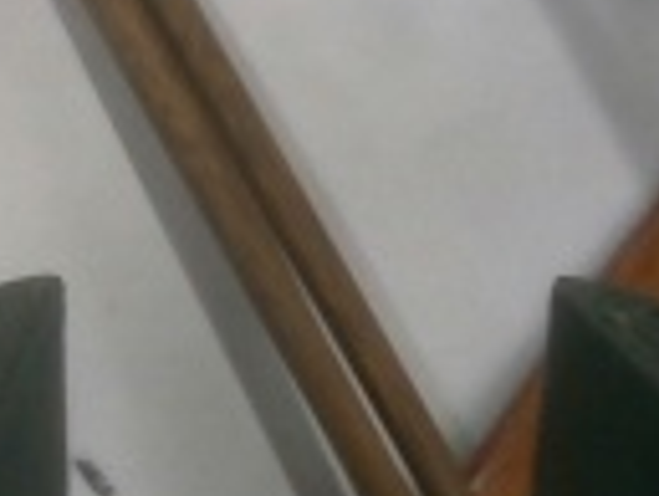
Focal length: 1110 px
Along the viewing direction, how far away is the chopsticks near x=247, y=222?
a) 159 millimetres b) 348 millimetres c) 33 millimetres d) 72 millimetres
a)
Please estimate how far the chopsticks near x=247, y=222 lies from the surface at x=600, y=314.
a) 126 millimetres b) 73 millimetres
b)
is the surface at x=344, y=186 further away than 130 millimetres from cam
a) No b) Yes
b)
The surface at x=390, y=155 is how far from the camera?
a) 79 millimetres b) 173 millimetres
b)
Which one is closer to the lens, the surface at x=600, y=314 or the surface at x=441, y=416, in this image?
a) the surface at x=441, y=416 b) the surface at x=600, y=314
b)
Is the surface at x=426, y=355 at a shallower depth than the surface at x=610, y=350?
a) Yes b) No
b)
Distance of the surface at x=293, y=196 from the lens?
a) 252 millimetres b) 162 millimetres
b)
